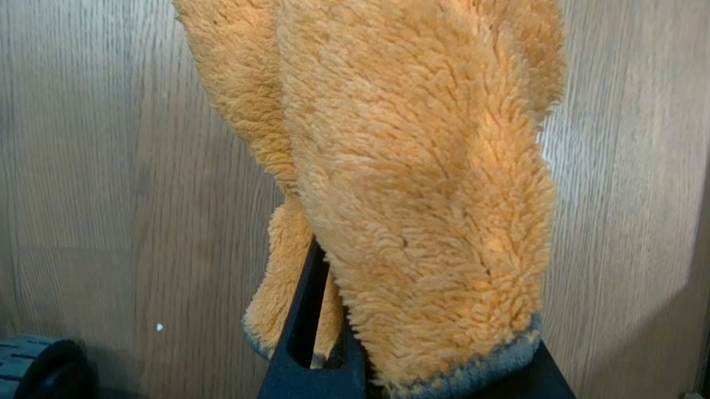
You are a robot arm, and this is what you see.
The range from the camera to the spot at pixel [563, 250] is 21 inches.
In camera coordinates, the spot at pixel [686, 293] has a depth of 21 inches.
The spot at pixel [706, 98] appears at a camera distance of 21 inches.
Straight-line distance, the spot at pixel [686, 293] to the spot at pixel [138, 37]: 25 inches.
